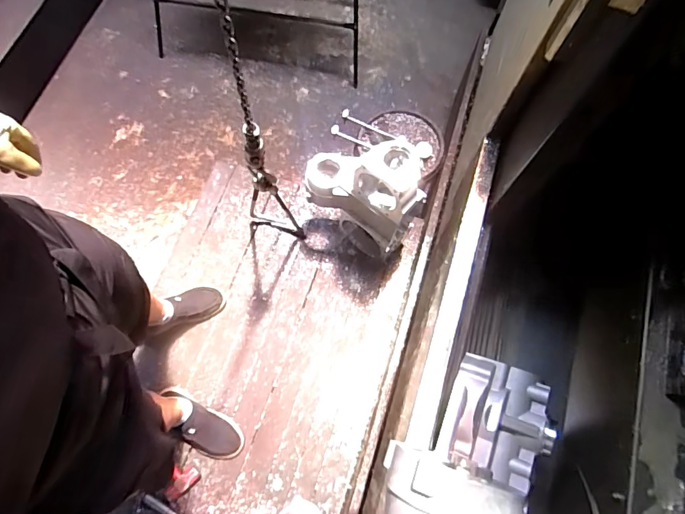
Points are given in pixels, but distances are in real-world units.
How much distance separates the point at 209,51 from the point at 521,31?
124.3 centimetres

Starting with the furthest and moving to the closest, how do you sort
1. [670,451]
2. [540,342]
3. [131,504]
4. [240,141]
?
1. [240,141]
2. [131,504]
3. [540,342]
4. [670,451]

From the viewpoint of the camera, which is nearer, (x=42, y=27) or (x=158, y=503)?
(x=158, y=503)

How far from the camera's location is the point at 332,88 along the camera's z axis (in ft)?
6.37

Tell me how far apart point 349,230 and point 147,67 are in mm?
1292

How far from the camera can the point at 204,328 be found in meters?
1.36

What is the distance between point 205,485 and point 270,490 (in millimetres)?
185

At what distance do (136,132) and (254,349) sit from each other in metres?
1.14

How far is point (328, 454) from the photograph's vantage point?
124.6 centimetres

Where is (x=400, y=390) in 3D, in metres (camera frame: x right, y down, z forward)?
(0.149, 0.351, 1.153)

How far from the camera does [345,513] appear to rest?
3.647 ft

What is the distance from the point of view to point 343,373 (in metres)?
1.33

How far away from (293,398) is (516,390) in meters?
0.70

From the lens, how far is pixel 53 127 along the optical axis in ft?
5.85

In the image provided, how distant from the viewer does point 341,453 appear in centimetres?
125.4

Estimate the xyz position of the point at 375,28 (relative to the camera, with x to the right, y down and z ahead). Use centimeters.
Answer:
(15.4, -107.8, 206.6)

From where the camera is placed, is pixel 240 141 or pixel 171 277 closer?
pixel 171 277

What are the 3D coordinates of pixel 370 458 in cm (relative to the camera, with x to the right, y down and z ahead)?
(7.0, 52.1, 112.7)

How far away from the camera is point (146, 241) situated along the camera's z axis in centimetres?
172.1

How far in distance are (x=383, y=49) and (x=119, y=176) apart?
4.348 ft

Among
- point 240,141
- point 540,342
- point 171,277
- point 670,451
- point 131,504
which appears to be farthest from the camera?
point 240,141

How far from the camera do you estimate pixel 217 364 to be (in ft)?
4.29
